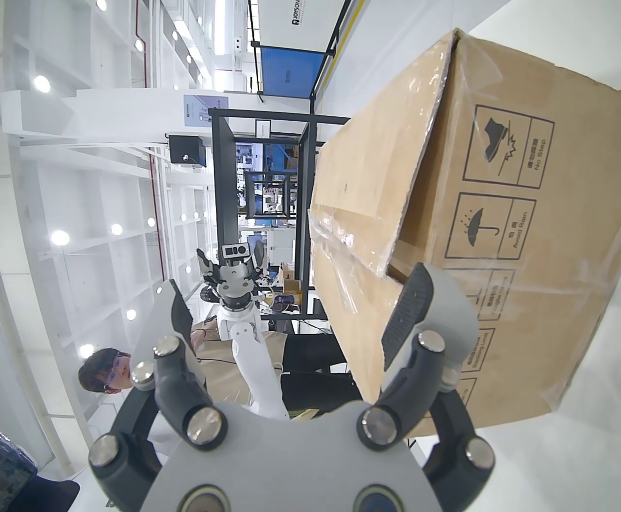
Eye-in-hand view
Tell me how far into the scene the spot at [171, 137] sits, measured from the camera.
315.8 cm
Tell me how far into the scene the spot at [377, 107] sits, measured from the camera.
16.2 cm
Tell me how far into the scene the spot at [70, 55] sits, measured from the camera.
267.5 cm
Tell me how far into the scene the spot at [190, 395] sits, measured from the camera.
6.4 cm
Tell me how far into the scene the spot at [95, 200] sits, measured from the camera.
366.1 cm
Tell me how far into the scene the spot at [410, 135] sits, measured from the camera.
12.1 cm
